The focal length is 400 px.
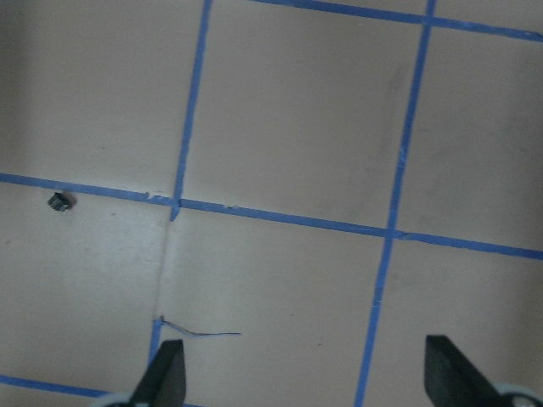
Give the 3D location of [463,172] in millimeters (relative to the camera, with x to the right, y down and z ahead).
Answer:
(216, -35, 443)

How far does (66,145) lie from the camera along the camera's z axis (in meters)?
0.453

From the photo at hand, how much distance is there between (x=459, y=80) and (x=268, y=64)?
212mm

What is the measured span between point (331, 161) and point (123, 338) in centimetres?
31.8

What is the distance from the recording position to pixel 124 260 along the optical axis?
0.458 metres

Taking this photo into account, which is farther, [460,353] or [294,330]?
[294,330]

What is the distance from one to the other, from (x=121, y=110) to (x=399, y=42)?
321 mm

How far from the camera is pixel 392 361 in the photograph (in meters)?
0.457

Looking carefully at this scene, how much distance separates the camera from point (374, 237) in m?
0.450

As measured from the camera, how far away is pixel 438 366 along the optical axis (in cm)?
13.3

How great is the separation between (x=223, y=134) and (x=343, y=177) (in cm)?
14.4

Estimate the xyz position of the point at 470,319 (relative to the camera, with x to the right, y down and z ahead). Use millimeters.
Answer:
(228, 133, 452)

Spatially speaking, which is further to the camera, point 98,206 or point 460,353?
point 98,206

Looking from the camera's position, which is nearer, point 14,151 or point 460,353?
point 460,353

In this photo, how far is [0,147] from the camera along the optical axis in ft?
1.491

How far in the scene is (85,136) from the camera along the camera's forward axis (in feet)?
1.481

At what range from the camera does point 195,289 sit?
1.503 ft

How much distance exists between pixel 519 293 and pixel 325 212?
0.792 feet

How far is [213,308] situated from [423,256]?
9.77 inches

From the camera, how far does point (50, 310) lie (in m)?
0.464

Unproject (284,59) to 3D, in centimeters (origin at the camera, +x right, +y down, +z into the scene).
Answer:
(1.4, -16.1, 44.1)
